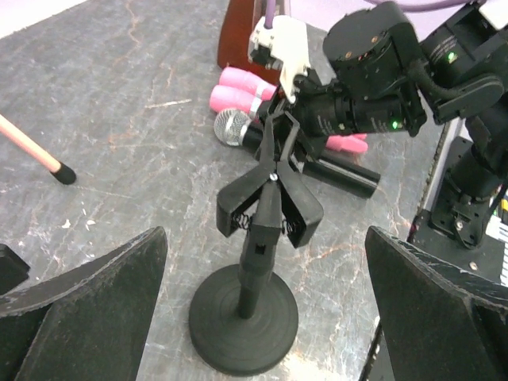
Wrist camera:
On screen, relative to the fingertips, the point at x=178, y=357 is lower.
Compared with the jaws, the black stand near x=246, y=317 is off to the left.
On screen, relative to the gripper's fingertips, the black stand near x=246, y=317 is lower.
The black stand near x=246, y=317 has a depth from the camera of 33 cm.
